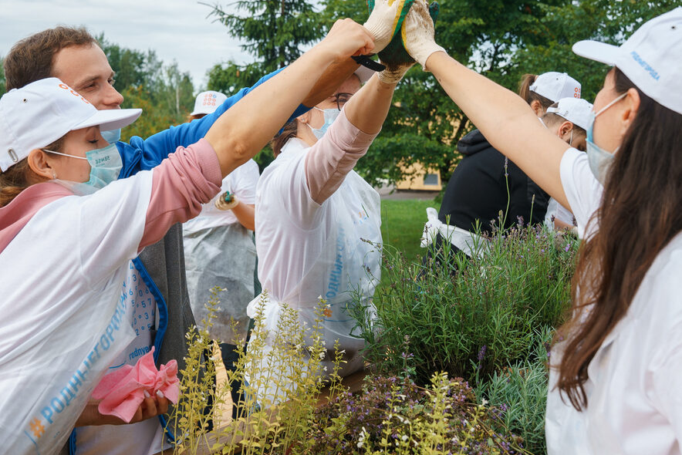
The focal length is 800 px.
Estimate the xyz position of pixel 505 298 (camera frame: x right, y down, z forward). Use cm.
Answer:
(54, 23, 276)

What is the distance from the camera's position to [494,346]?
2.67 meters

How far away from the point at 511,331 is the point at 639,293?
5.06 ft

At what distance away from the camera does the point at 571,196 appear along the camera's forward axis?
1728 mm

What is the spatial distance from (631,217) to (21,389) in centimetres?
117

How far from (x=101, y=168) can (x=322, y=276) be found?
1.02 metres

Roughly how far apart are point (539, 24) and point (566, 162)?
9.11 m

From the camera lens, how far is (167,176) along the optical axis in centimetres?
154

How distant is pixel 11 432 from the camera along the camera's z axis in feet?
5.23

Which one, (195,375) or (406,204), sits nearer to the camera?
(195,375)

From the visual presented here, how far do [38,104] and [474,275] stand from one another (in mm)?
1642

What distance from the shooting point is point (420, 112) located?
1094 centimetres

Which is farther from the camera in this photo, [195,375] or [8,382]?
[195,375]

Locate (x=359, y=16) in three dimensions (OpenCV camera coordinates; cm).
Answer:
(25, -283, 1069)

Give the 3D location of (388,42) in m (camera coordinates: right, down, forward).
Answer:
(0.12, -0.48, 2.06)

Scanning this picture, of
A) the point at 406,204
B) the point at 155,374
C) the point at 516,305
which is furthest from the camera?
the point at 406,204

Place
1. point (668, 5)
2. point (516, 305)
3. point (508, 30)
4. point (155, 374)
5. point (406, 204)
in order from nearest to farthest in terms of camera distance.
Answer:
point (155, 374) < point (516, 305) < point (668, 5) < point (508, 30) < point (406, 204)

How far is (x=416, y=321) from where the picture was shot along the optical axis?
269 cm

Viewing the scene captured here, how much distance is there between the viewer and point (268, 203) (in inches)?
108

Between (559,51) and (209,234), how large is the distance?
5.14m

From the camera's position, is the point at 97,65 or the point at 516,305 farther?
the point at 516,305

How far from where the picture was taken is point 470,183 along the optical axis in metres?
4.16

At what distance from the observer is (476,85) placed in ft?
6.23
